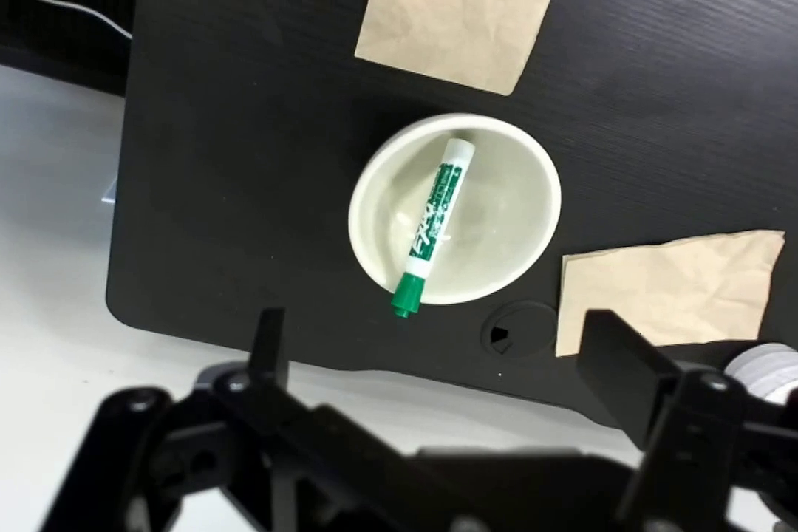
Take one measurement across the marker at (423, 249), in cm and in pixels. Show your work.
Physical size: about 11.7 cm
Opposite edges: (400, 316), (463, 140)
Apparent size = sqrt((463 - 400)^2 + (316 - 140)^2) = 187 px
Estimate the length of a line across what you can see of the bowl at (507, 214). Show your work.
Physical size: about 12.3 cm
Opposite edges: (359, 177), (549, 240)
Apparent size = sqrt((549 - 359)^2 + (240 - 177)^2) = 200 px
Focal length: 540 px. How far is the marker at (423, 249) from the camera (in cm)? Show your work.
Depth = focal length * physical size / apparent size = 540 * 11.7 / 187 = 33.8 cm
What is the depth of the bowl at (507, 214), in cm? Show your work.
Depth = focal length * physical size / apparent size = 540 * 12.3 / 200 = 33.2 cm
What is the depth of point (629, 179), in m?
0.39
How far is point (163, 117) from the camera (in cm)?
35.5
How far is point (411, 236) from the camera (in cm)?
38.7
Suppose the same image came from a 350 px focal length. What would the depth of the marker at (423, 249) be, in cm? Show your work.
Depth = focal length * physical size / apparent size = 350 * 11.7 / 187 = 21.9 cm
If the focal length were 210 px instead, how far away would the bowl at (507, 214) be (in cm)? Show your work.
Depth = focal length * physical size / apparent size = 210 * 12.3 / 200 = 12.9 cm
